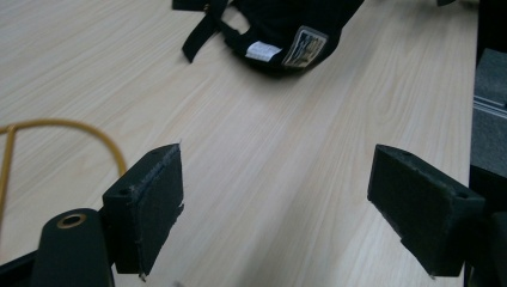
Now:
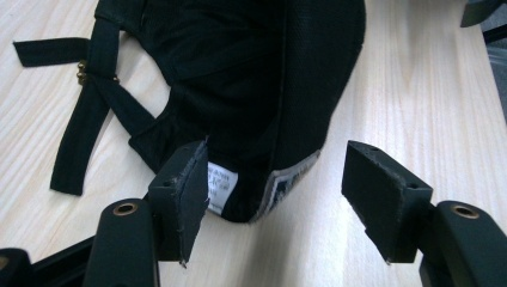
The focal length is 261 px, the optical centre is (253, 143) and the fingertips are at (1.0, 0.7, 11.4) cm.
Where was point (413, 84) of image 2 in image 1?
[410, 53]
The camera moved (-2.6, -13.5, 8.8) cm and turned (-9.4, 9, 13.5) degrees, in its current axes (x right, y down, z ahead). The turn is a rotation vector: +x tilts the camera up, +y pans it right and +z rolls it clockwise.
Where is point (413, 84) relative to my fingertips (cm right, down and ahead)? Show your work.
Match in image 1: (410, 53)
Lens distortion: small
Without the rotation = (410, 53) rotated by (9.4, -9, -13.5) degrees = (339, -20)
Parallax in y = -20 - 84 = -104 px
Pixels from centre = -20 - 143 = -163 px
Depth = (focal length × move down - pixels from centre × move ahead) / parallax = (261 × (-13.5) - (-163) × 8.8) / (-104) = (-3523.5 - (-1434.4)) / (-104) = -2089.1 / (-104) = 20.1 cm
Right of the camera = (x - centre x) × depth / focal length = (413 - 253) × 20.1 / 261 = 12.3 cm
Down from the camera = (y - centre y) × depth / focal length = (84 - 143) × 20.1 / 261 = -4.5 cm
Offset = (right, down, depth) - fingertips = (12.3, -4.5, 20.1) - (1.0, 0.7, 11.4) = (11.3, -5.2, 8.7) cm
Between the fingers? no
